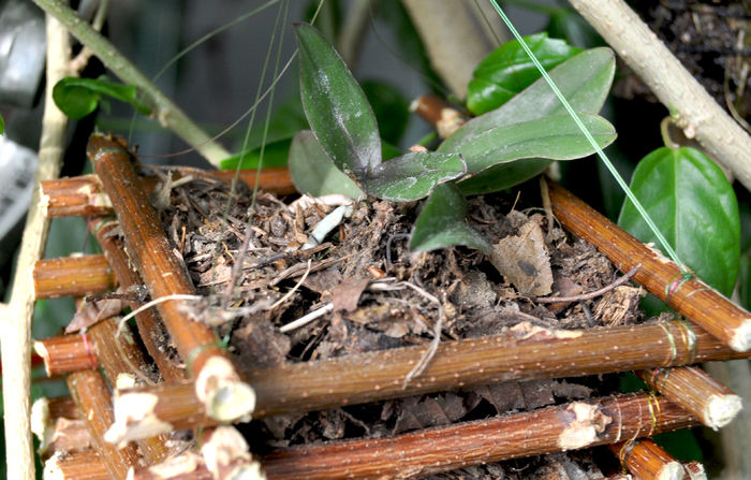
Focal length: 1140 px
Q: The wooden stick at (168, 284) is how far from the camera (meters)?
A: 0.475
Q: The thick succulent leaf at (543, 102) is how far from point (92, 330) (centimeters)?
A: 25.4
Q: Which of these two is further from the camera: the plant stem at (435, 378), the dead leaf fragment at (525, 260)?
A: dead leaf fragment
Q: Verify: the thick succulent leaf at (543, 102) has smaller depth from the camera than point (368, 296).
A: nope
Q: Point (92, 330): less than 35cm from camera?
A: nope
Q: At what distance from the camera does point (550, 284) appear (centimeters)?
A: 52.0
